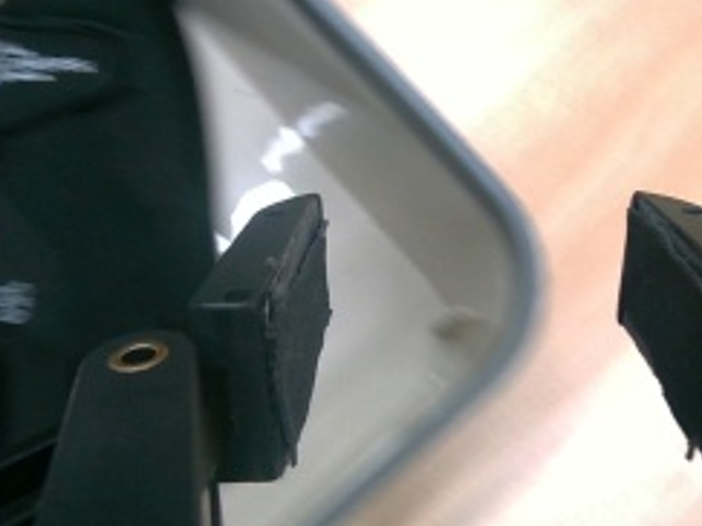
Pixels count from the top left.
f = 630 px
<question>Work out how far the surface at (x=423, y=273) is from the camera's viewpoint. Measure in inches.</question>
<answer>9.8</answer>
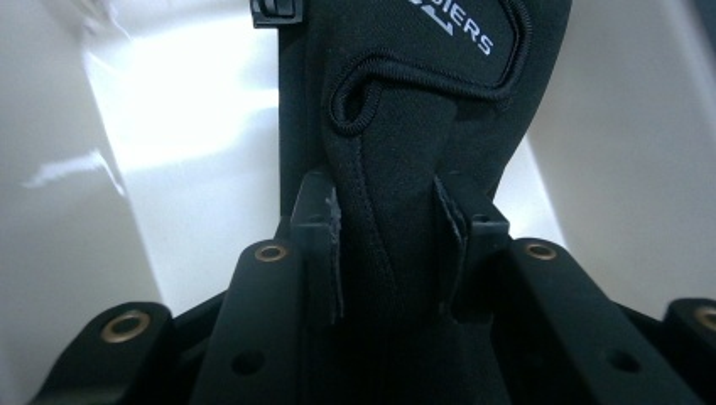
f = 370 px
<question>Work out how far the surface at (x=424, y=334) is from the camera's viewpoint. Measure in inches.</question>
<answer>3.9</answer>
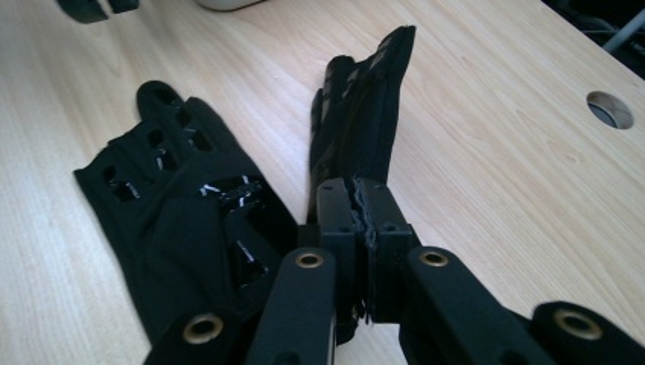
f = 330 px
<question>Work out how far the surface at (x=145, y=93) is from the camera's viewpoint. Measure in inches.</question>
<answer>9.2</answer>
